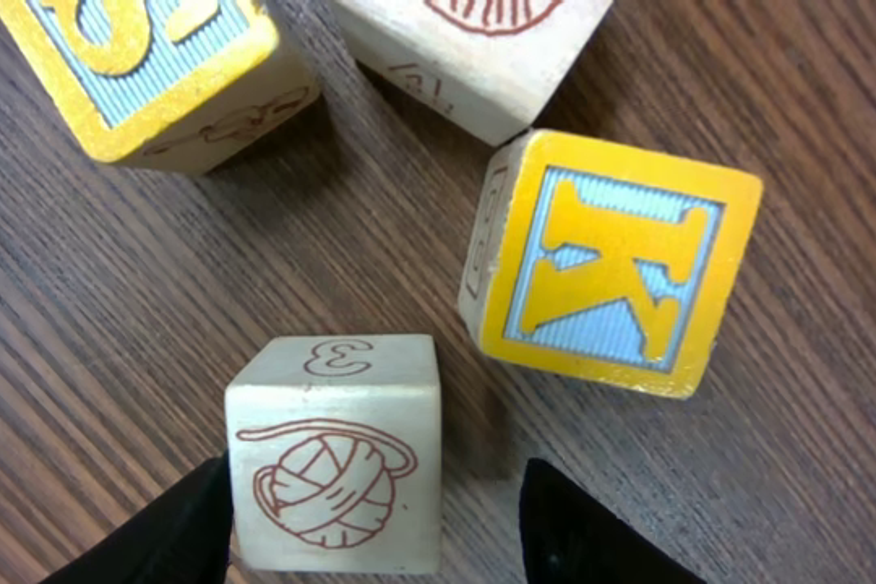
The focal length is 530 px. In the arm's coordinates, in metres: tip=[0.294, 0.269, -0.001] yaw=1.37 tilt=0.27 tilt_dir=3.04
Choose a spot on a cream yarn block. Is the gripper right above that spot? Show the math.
Cream yarn block: at (334, 471)
Going straight down, the gripper lands at: (376, 483)
Offset right in the picture: about -0.005 m
Offset up in the picture: about 0.011 m
Picture right, in the arm's axes = (cos(yaw), sin(yaw)) = (cos(1.37), sin(1.37)) = (0.199, 0.980)
Picture up, in the arm's axes = (-sin(yaw), cos(yaw)) = (-0.980, 0.199)
Move = offset right * picture right + offset up * picture up = -0.005 * (0.199, 0.980) + 0.011 * (-0.980, 0.199) = (-0.012, -0.003) m
Target = tip + move = (0.294, 0.269) + (-0.012, -0.003) = (0.282, 0.266) m
Distance to move = sqrt((-0.012)^2 + (-0.003)^2) = 0.012 m
Lined up (within 0.02 m)? 0.012 < 0.02, so yes
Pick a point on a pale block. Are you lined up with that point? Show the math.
Pale block: at (472, 47)
Going straight down, the gripper lands at: (376, 483)
Offset right in the picture: about 0.013 m
Offset up in the picture: about 0.069 m
Picture right, in the arm's axes = (cos(yaw), sin(yaw)) = (cos(1.37), sin(1.37)) = (0.199, 0.980)
Picture up, in the arm's axes = (-sin(yaw), cos(yaw)) = (-0.980, 0.199)
Move = offset right * picture right + offset up * picture up = 0.013 * (0.199, 0.980) + 0.069 * (-0.980, 0.199) = (-0.065, 0.026) m
Target = tip + move = (0.294, 0.269) + (-0.065, 0.026) = (0.229, 0.295) m
Distance to move = sqrt((-0.065)^2 + 0.026^2) = 0.070 m
Lined up (within 0.02 m)? 0.070 >= 0.02, so no
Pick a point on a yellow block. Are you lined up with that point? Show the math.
Yellow block: at (150, 65)
Going straight down, the gripper lands at: (376, 483)
Offset right in the picture: about -0.028 m
Offset up in the picture: about 0.067 m
Picture right, in the arm's axes = (cos(yaw), sin(yaw)) = (cos(1.37), sin(1.37)) = (0.199, 0.980)
Picture up, in the arm's axes = (-sin(yaw), cos(yaw)) = (-0.980, 0.199)
Move = offset right * picture right + offset up * picture up = -0.028 * (0.199, 0.980) + 0.067 * (-0.980, 0.199) = (-0.071, -0.014) m
Target = tip + move = (0.294, 0.269) + (-0.071, -0.014) = (0.223, 0.255) m
Distance to move = sqrt((-0.071)^2 + (-0.014)^2) = 0.072 m
Lined up (within 0.02 m)? 0.072 >= 0.02, so no
